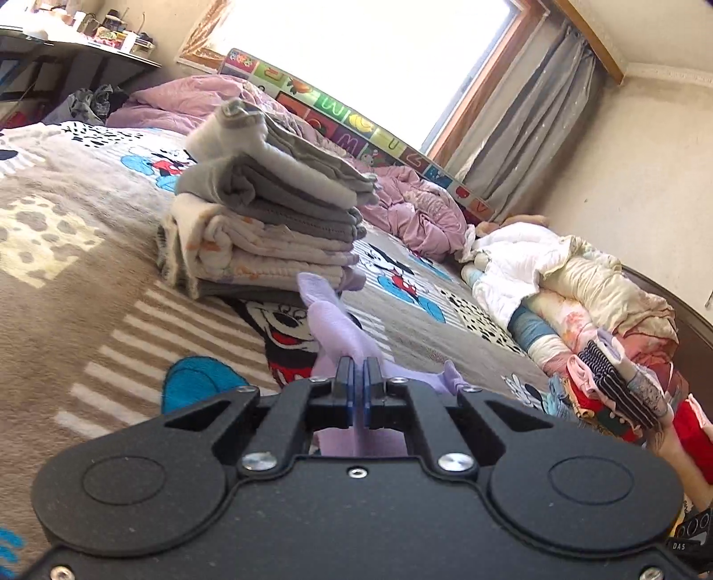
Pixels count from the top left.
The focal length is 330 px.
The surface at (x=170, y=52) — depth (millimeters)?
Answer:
The camera is 1153 millimeters from the surface at (x=170, y=52).
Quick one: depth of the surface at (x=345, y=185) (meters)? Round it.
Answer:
The camera is 0.38 meters from the surface at (x=345, y=185).
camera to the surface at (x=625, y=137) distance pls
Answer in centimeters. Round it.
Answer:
It's about 137 centimeters away.
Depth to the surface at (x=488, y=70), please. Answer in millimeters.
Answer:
The surface at (x=488, y=70) sits about 1501 millimeters away.
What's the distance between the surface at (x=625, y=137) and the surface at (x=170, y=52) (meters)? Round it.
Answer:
Best guess: 2.59 meters.
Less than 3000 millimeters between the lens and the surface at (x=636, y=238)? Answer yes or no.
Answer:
Yes.
